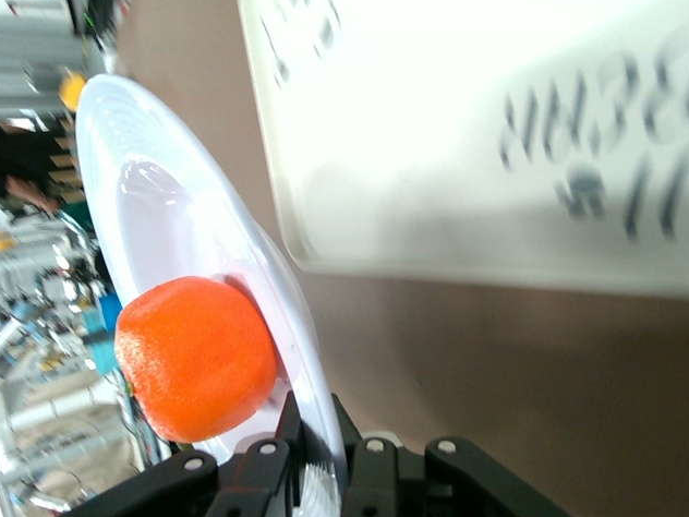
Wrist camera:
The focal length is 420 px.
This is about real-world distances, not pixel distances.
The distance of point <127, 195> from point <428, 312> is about 19 cm.
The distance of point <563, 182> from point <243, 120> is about 36 cm.
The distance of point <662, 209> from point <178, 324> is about 18 cm.
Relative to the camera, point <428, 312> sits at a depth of 27 cm.
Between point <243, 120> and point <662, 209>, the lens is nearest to point <662, 209>.
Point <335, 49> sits 29 cm from the camera.
